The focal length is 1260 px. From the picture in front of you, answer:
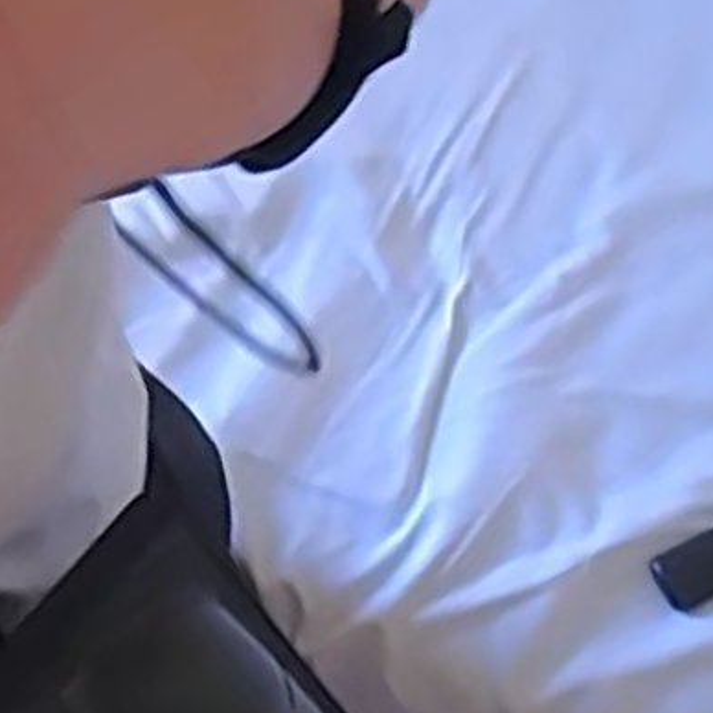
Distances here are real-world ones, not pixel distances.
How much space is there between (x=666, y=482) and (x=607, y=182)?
0.26m

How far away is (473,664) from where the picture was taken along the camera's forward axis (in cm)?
90.8

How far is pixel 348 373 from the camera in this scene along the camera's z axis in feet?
3.38

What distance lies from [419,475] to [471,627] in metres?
0.13

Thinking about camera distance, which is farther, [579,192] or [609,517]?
[579,192]

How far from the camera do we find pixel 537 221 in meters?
1.04

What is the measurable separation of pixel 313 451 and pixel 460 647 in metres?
0.20

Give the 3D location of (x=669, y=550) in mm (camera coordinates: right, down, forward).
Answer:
(234, 145, 920)

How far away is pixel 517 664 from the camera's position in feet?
2.96

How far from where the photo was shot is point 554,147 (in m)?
1.08

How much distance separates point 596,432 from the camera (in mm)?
977

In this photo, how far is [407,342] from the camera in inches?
40.92

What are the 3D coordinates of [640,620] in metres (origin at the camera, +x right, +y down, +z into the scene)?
(0.206, 0.191, 0.899)

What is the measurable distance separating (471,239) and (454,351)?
0.337 ft

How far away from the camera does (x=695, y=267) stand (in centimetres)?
107.1

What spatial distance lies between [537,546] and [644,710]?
137mm

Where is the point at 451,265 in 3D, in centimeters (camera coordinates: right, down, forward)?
(8.0, -7.6, 105.0)

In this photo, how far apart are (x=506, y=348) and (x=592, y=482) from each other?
0.13m

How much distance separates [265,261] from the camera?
3.615 ft
